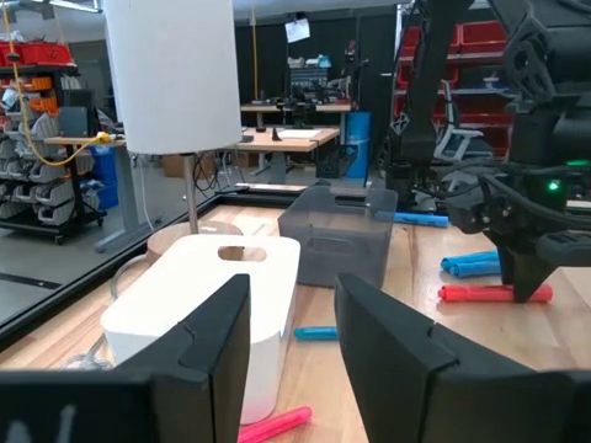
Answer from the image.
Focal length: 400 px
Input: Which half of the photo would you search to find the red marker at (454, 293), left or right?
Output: right
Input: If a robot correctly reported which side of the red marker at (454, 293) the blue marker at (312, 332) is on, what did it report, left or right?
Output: left
